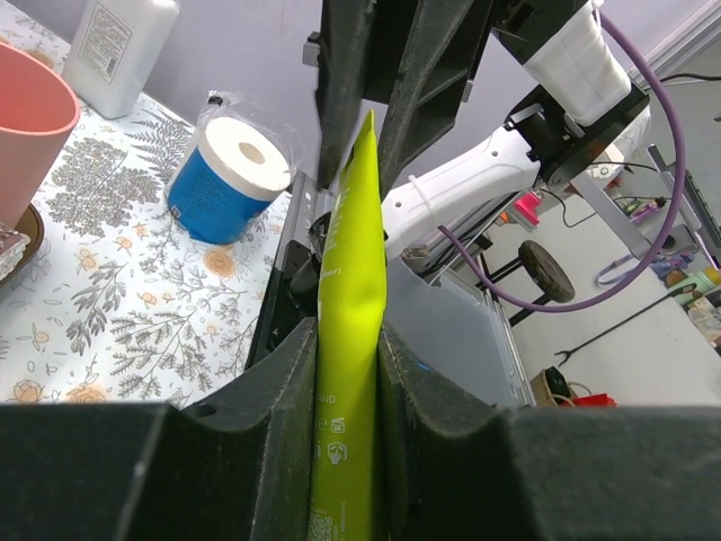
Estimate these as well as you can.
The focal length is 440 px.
| the spot at 375,245 camera range | 5.1 inches. |
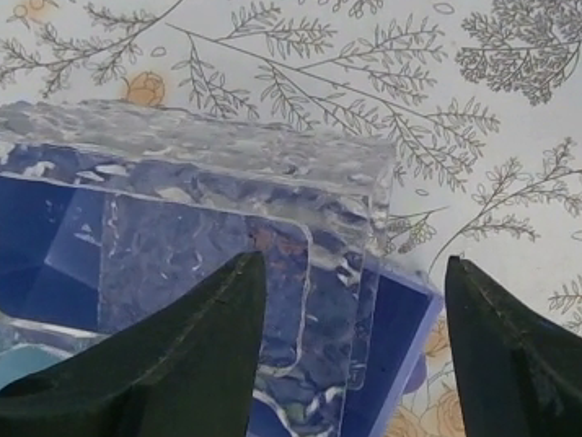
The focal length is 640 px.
| the spot at 336,434 camera range | 5.9 inches. |
